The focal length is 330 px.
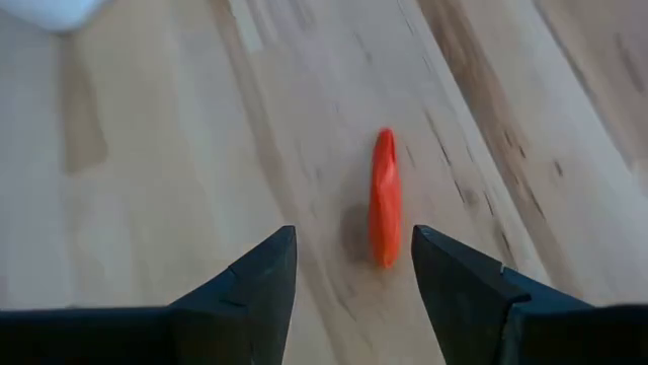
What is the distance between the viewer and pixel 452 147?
0.468 feet

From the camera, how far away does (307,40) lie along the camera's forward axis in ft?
0.542

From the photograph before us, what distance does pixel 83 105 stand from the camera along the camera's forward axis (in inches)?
7.49

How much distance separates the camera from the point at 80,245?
0.576ft

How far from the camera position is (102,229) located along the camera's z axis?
174mm

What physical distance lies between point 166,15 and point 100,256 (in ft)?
0.455

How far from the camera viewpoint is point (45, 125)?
0.638ft

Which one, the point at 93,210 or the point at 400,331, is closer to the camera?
the point at 400,331

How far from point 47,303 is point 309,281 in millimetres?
147

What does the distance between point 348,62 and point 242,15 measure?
0.220 feet

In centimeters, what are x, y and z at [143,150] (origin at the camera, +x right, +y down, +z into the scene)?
(-10.2, -1.7, 17.6)

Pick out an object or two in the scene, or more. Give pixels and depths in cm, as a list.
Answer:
- small red pepper [384, 198]: 13.5 cm

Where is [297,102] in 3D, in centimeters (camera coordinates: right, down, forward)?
(-1.7, -3.9, 16.1)

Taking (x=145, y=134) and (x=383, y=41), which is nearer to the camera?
(x=383, y=41)

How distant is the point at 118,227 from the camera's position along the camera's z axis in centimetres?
17.2

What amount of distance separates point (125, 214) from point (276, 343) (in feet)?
0.448

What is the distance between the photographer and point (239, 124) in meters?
0.166

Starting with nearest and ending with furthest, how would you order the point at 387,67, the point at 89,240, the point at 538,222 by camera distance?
the point at 538,222
the point at 387,67
the point at 89,240
